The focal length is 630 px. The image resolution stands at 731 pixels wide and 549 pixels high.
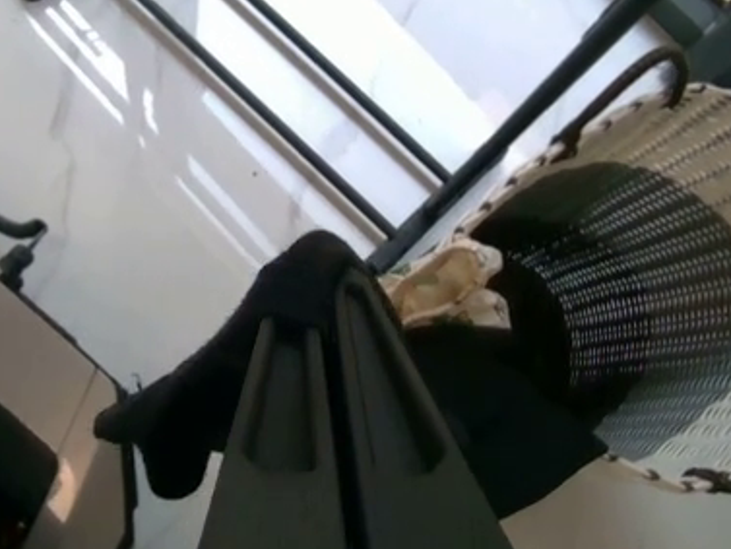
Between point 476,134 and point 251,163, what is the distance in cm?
36.0

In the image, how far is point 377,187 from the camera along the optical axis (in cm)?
97.2

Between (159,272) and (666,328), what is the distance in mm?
664

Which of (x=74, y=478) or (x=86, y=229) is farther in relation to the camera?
(x=86, y=229)

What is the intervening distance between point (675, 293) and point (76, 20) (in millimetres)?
920

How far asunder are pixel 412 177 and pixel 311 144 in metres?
0.166

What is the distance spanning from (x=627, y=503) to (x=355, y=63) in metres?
0.767

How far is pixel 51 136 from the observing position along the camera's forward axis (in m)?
0.851

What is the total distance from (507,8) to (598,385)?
2.062ft

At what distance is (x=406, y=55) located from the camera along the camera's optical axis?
40.53 inches

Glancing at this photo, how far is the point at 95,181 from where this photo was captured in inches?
33.34

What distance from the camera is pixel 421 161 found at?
3.289 ft

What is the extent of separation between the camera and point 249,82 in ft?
3.122

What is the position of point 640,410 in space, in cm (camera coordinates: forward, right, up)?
(80.5, 32.5, -16.4)

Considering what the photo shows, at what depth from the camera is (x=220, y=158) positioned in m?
0.916

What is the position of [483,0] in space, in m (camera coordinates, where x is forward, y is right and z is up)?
(1.090, 0.189, 0.451)

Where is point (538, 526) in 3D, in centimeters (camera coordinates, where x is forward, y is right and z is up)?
(89.9, 23.4, -34.9)

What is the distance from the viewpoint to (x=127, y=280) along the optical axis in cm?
82.9

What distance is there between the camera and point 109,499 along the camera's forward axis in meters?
0.579

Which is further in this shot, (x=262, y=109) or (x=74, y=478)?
(x=262, y=109)

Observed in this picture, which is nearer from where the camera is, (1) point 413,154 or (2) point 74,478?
(2) point 74,478
